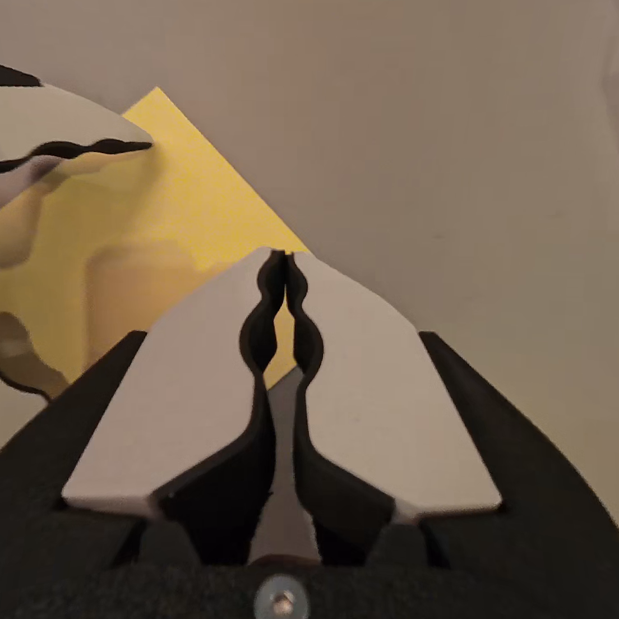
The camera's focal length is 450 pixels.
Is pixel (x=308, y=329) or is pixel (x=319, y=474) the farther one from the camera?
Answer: pixel (x=308, y=329)
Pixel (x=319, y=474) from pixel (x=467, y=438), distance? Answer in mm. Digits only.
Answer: 25
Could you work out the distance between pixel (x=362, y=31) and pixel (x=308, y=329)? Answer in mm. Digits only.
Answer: 201
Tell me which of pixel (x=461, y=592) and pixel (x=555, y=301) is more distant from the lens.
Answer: pixel (x=555, y=301)
